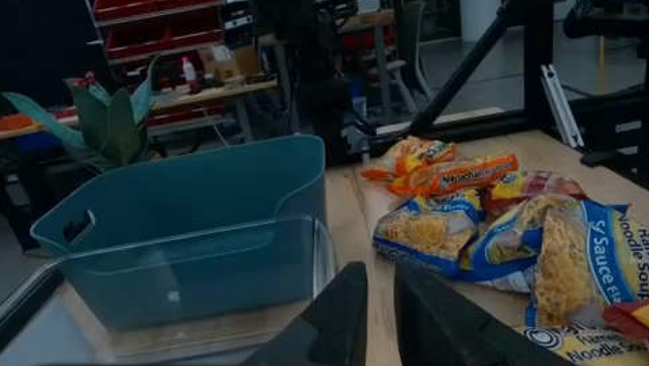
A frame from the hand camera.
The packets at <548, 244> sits 318 mm from the camera.
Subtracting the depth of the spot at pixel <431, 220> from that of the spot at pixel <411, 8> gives 2443 mm.
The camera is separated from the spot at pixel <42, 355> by 340 mm.
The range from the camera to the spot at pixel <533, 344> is 62 mm.
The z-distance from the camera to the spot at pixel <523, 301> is 364 mm.
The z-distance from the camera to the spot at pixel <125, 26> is 3719 mm.
